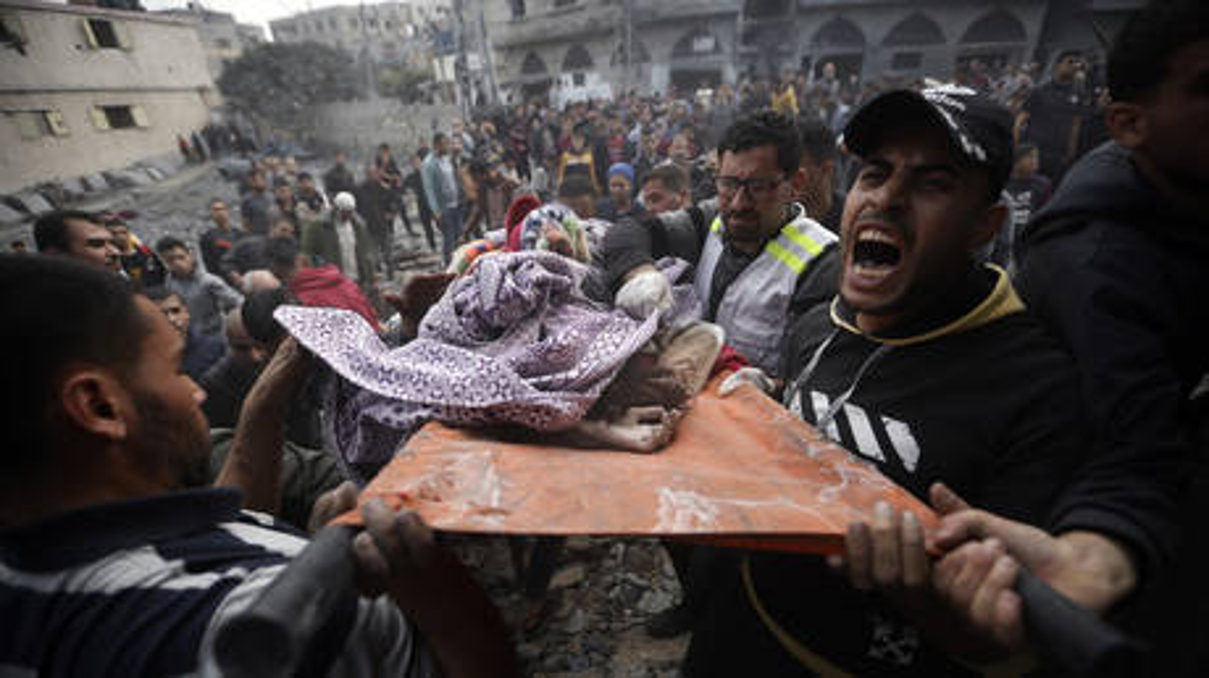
<question>How wide is the man with mustache at <734, 245> from the gripper's point of view in centimetres?</question>
<answer>Probably around 42.9 centimetres.</answer>
<question>I want to know how far the black baseball cap at <947, 111> is from the man with mustache at <734, 245>. Measure in centimetres.</question>
<answer>My estimate is 53.1 centimetres.</answer>
